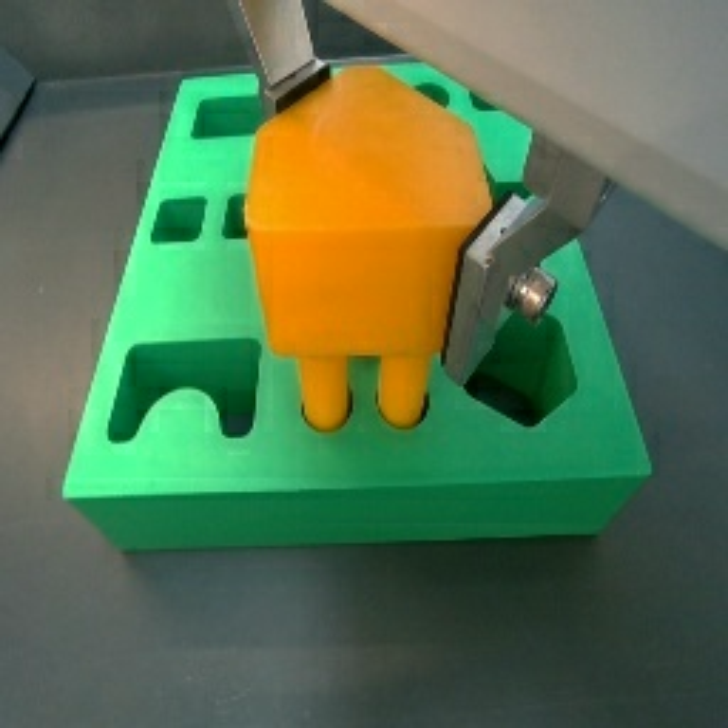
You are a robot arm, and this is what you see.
Input: What's the 3D distance the surface at <604, 112> to the surface at <675, 681>, in mm? Just the number.
Output: 193
Input: Estimate how far from the lens the surface at <109, 396> is. [mm] Just the number.
Output: 188
Input: Does the surface at <646, 328> appear deeper in the image than the surface at <288, 700>? Reply YES or NO.
Output: YES
